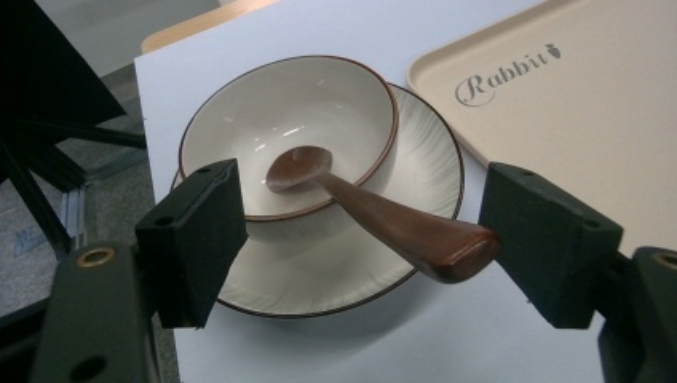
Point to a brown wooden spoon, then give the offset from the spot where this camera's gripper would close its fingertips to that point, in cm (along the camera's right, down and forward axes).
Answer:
(384, 219), offset (0.9, 1.3, -0.6)

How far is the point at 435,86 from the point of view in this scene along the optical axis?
0.282m

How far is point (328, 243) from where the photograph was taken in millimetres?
207

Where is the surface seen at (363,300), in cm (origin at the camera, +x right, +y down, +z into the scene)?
(1.2, 5.2, 16.5)

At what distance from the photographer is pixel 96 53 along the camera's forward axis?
1.551m

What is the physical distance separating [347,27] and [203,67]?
0.515ft

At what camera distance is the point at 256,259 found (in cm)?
20.2

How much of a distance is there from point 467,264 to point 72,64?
1387mm

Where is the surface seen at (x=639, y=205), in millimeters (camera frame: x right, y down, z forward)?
(172, 8, 197)

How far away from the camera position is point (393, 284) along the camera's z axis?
0.168 metres

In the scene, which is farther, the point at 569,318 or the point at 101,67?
the point at 101,67

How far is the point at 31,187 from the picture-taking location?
3.566 feet

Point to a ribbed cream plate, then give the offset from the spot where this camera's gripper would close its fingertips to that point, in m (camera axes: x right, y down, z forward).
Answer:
(320, 270), offset (-0.015, 0.049, 0.088)

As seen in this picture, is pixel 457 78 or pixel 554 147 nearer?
pixel 554 147

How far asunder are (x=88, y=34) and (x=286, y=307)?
1849 mm

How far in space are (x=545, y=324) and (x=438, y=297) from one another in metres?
0.053

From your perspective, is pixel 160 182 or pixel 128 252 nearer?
pixel 128 252

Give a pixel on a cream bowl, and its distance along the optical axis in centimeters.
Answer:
[288, 133], 22.9 centimeters

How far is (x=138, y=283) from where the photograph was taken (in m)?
0.064

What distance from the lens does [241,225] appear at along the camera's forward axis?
0.109 m
